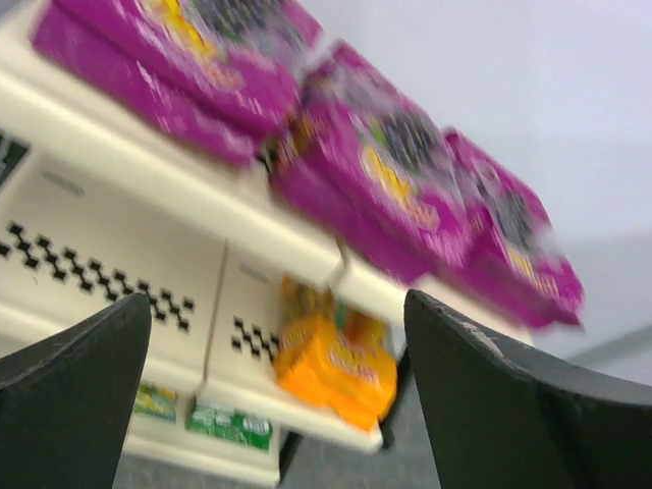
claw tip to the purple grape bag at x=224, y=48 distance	165 mm
